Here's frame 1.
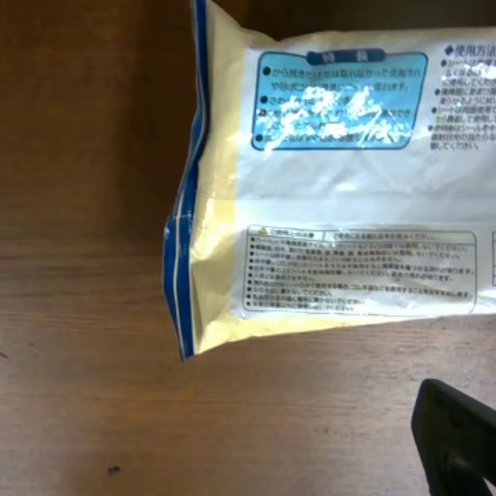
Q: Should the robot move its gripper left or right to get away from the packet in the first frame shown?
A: left
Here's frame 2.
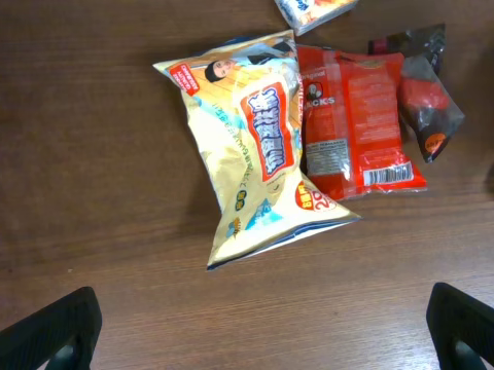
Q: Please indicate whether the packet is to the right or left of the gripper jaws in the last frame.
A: right
